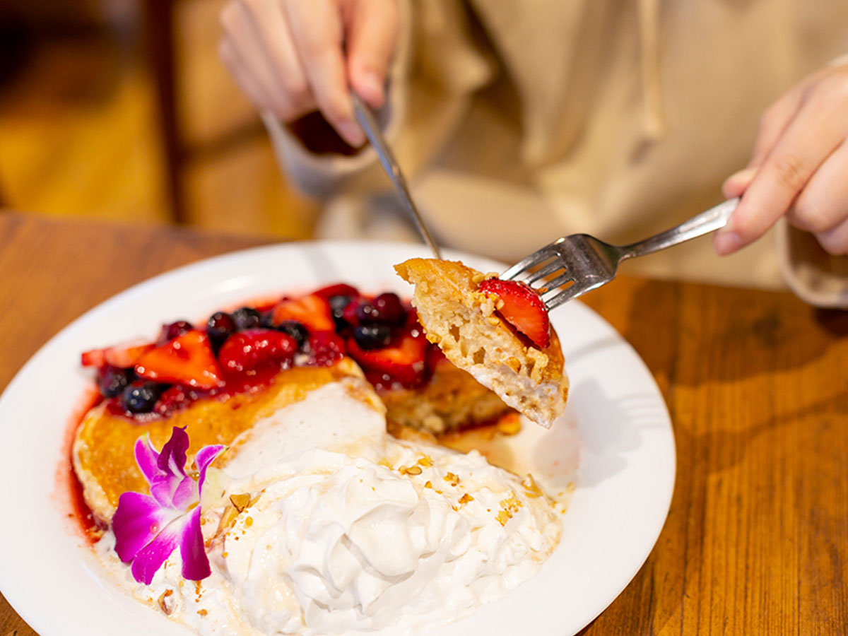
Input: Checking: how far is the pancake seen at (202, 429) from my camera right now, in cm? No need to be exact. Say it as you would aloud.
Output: forty-four centimetres
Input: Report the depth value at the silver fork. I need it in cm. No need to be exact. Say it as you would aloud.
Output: forty-four centimetres
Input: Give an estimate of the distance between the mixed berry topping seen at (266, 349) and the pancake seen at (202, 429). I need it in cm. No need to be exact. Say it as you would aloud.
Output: four centimetres
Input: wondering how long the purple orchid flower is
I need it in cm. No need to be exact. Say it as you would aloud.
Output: six centimetres
